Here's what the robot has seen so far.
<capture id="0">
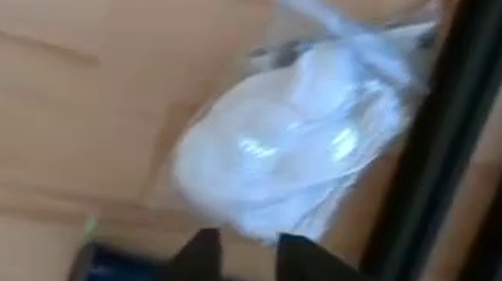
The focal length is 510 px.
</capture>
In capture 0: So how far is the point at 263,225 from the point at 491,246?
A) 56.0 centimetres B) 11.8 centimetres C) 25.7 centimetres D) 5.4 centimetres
B
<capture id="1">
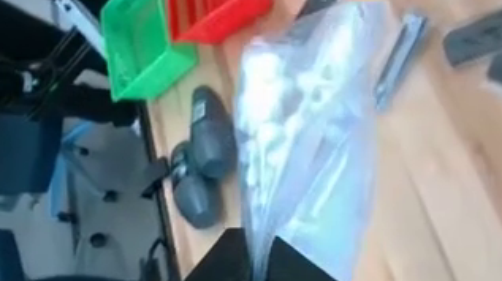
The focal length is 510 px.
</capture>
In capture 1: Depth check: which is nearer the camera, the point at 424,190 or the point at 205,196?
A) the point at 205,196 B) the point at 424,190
B
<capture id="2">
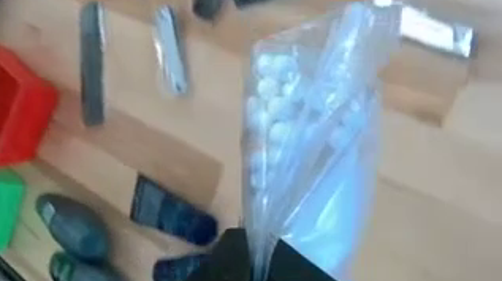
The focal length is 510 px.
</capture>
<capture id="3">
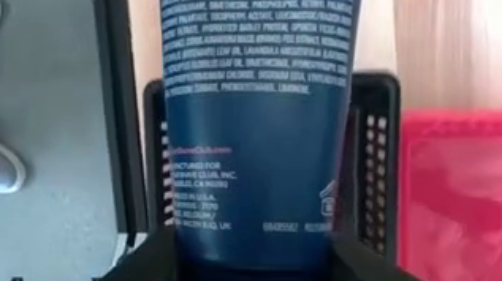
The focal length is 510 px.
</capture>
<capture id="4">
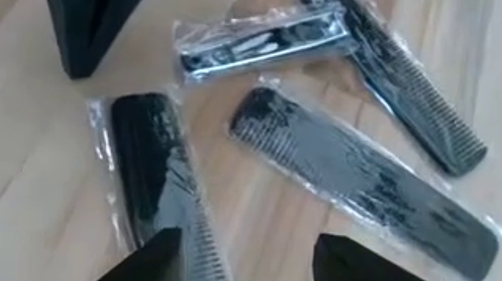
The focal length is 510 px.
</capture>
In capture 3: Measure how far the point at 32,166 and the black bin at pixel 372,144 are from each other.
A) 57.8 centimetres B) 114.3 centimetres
B
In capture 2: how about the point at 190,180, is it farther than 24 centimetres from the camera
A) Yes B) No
A
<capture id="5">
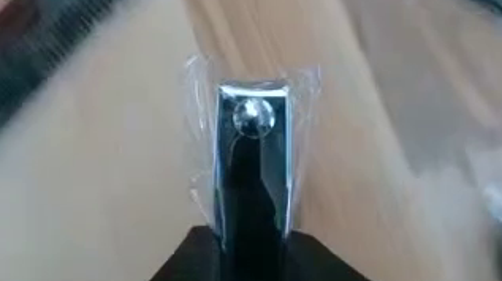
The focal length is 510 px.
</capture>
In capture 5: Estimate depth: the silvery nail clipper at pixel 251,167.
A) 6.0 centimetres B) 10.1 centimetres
B
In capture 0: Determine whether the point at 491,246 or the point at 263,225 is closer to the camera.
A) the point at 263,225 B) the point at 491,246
A
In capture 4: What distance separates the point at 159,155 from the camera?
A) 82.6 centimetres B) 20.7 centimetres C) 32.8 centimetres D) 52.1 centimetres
B
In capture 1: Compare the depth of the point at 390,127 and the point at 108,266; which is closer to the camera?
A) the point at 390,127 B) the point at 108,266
A
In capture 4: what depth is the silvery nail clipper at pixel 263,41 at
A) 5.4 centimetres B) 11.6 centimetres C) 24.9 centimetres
C
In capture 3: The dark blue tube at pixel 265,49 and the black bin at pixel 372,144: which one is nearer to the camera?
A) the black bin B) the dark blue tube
B
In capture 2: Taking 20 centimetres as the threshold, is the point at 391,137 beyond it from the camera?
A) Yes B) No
A
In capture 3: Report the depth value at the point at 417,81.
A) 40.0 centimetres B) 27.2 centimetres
B
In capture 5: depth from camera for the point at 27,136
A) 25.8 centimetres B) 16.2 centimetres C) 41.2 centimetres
B
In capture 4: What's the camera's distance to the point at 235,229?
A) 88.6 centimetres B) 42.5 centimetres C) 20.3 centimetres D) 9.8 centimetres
C
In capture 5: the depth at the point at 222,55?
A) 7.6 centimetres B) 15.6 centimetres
B
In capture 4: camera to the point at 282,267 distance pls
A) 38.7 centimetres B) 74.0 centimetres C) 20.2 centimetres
C
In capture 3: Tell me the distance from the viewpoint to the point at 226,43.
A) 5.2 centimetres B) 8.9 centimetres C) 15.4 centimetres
B
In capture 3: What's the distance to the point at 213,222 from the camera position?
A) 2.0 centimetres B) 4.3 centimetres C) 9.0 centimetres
C
